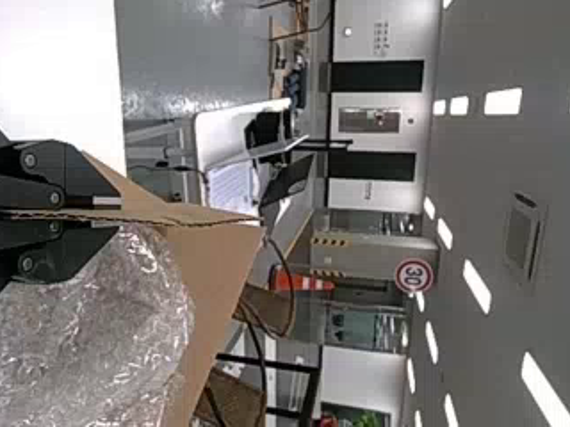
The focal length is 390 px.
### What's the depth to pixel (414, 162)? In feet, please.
About 31.4 feet from the camera.

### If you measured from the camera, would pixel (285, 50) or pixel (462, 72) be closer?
Pixel (285, 50) is closest.

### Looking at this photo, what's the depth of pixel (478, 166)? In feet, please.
Pixel (478, 166) sits about 17.7 feet away.

